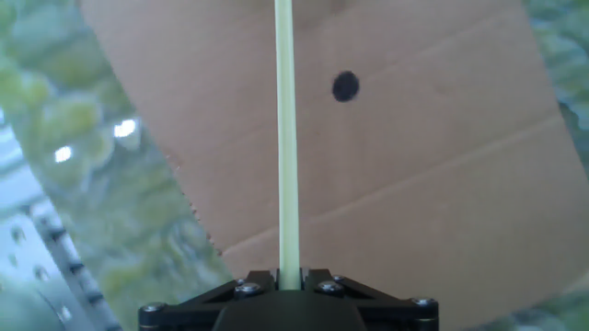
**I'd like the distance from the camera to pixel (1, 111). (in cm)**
43.0cm

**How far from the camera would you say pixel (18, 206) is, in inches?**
17.4in

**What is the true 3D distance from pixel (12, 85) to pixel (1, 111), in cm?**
3.0cm

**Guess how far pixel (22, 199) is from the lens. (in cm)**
43.9cm

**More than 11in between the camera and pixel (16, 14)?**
yes

